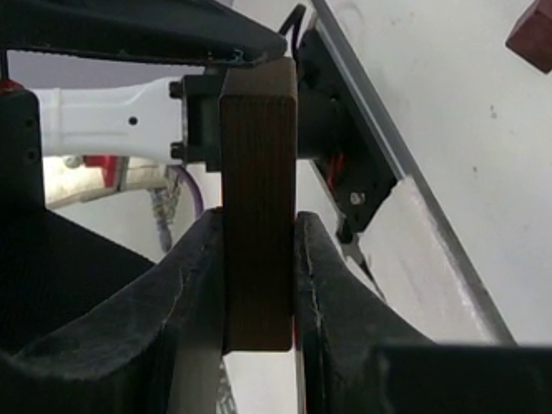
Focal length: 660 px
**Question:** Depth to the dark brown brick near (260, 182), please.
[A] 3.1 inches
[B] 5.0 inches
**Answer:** B

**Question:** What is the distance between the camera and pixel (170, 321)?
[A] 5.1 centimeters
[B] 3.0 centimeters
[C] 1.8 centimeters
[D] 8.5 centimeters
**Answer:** D

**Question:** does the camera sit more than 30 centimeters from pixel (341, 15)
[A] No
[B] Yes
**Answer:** B

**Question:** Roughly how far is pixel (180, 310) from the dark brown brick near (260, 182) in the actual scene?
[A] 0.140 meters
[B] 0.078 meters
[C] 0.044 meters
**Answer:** C

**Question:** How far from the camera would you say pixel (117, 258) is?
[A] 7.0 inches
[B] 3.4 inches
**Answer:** A

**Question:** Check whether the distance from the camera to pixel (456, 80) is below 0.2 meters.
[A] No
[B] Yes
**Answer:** A

